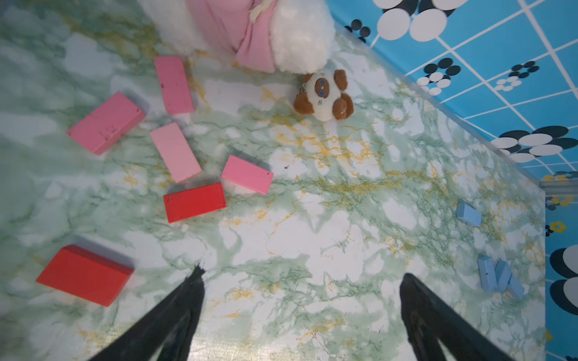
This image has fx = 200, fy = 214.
### left or right of the jaws: the red block at column 79, row 272
A. left
B. right
A. left

### On the wrist camera, does the arm need to shift up or down to be pointed dead at the small pink block at column 167, row 137?
A. up
B. down
A. up

### Question for the scene: gripper goes 24 cm ahead in its facing direction — is the small pink block at column 167, row 137 still beyond it?
A. Yes
B. No
B. No

### Moving forward 3 cm along where it's aimed, does the hand stay short of the red block at column 79, row 272?
A. Yes
B. No
A. Yes

### Relative to the gripper, how far over to the left or right is the small pink block at column 167, row 137?
A. 14.9 cm right
B. 14.9 cm left
B. 14.9 cm left

